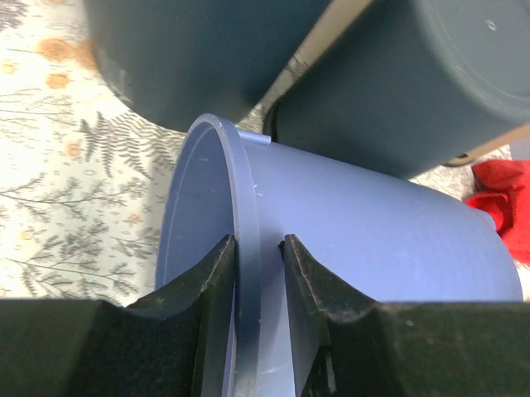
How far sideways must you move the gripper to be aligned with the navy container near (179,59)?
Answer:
6.9 cm left
